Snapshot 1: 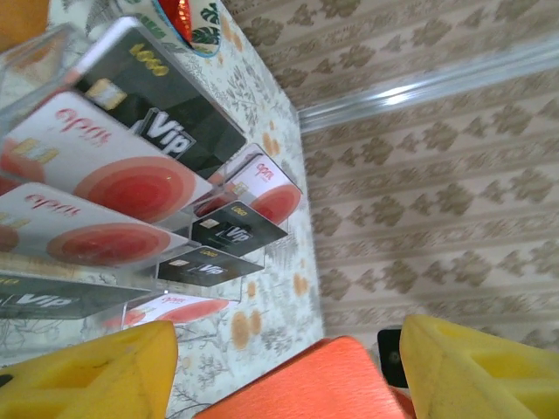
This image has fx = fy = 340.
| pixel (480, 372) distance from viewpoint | 6 centimeters |
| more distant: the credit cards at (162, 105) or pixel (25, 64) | the credit cards at (162, 105) |
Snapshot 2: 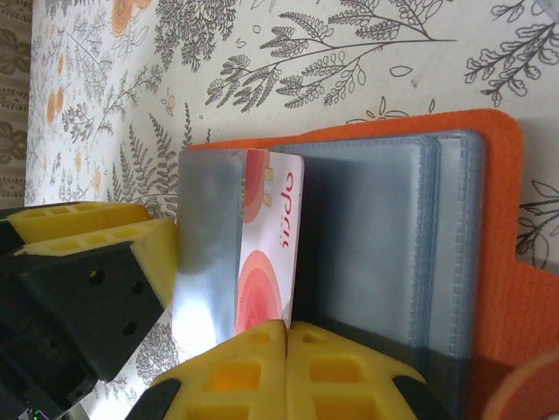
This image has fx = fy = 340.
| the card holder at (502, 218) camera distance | 7 centimeters |
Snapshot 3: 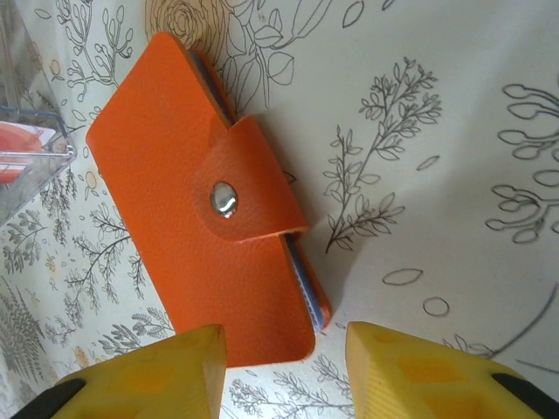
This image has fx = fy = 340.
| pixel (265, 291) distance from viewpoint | 10 centimeters |
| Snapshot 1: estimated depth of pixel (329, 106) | 79 centimeters |
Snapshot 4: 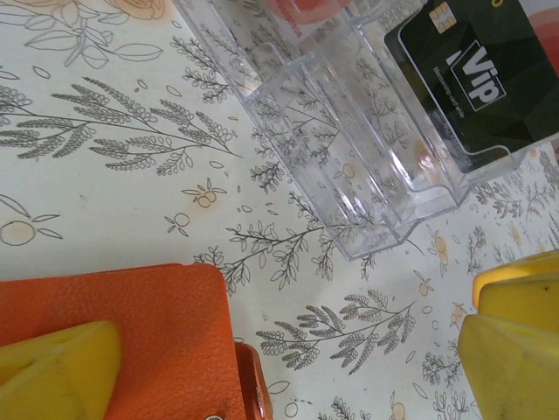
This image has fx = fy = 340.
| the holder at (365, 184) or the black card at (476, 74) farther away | the holder |
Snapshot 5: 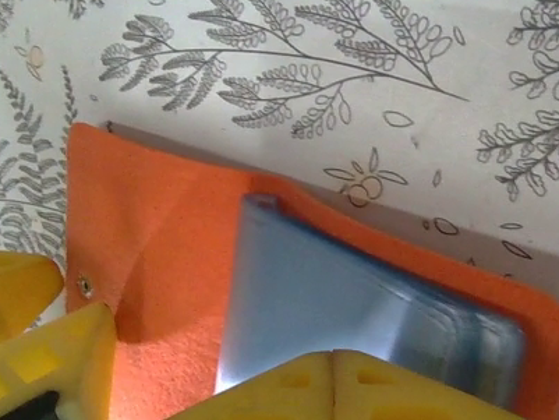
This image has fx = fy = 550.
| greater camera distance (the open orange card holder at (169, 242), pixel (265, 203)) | the open orange card holder at (169, 242) |
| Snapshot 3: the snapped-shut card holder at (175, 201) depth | 11 centimeters |
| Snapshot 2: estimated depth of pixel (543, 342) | 7 centimeters |
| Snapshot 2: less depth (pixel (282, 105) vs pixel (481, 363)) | pixel (481, 363) |
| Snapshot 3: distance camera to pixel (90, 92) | 15 centimeters |
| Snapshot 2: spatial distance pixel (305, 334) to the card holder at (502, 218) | 5 centimeters |
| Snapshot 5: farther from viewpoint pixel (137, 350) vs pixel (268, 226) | pixel (137, 350) |
